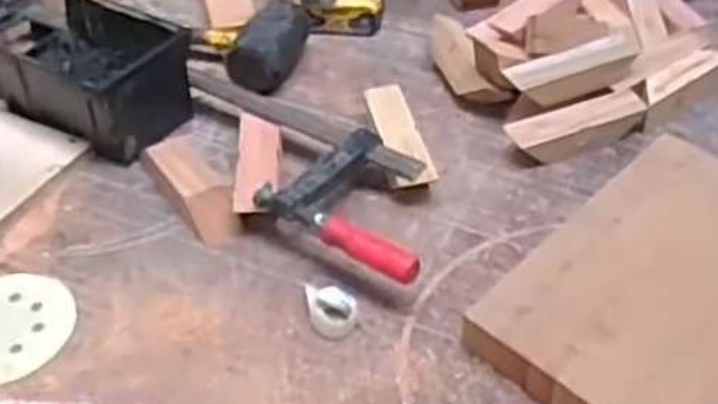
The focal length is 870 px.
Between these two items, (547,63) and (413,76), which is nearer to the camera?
(547,63)

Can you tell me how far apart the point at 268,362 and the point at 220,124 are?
0.338 metres

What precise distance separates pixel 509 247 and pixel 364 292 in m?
0.150

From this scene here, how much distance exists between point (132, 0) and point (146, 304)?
0.540 metres

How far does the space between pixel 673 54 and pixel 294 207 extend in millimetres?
500

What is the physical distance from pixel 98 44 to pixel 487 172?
46.5 centimetres

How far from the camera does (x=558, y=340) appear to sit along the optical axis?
688 millimetres

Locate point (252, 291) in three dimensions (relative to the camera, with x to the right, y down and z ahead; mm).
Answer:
(-96, 81, 795)

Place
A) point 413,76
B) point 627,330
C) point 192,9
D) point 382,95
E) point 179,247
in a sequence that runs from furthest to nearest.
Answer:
point 192,9, point 413,76, point 382,95, point 179,247, point 627,330

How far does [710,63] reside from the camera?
0.980 metres

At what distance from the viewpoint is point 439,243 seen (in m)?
0.833

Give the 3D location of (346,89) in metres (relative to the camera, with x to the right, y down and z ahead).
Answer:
(-0.014, -0.132, 1.027)

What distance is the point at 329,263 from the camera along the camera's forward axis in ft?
2.705

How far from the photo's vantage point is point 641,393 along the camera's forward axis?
0.647 meters

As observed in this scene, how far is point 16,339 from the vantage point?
766 mm

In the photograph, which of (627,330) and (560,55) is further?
(560,55)

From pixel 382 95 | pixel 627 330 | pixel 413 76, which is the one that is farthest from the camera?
pixel 413 76

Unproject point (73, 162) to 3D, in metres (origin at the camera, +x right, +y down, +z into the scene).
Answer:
(-0.292, -0.041, 0.921)

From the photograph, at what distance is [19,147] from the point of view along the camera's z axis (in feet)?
3.027

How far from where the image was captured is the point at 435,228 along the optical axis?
2.776 ft

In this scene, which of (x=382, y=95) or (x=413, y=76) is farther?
(x=413, y=76)

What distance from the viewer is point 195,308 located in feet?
2.552

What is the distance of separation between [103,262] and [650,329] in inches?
19.53
